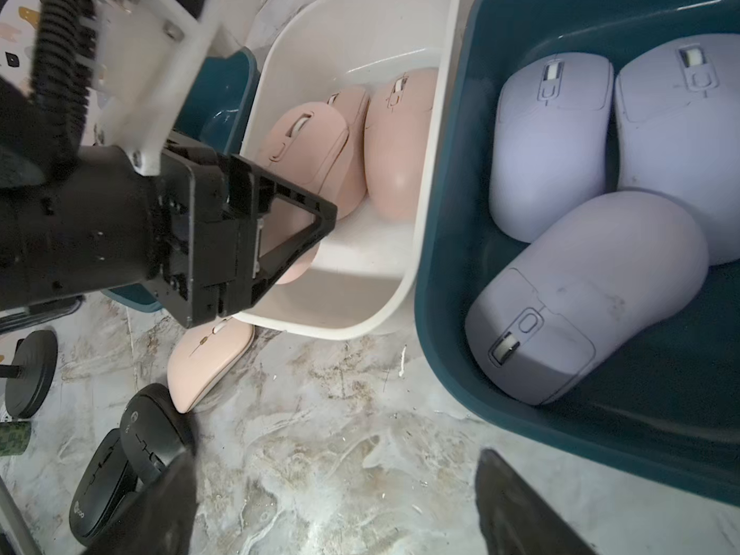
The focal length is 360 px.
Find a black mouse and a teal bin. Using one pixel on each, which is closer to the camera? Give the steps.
Black mouse: pixel (155, 430), depth ≈ 31.3 cm
Teal bin: pixel (716, 408), depth ≈ 15.5 cm
Depths: 15.5 < 31.3
Closer: teal bin
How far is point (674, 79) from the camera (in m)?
0.168
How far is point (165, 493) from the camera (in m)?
0.078
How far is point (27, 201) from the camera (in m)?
0.109
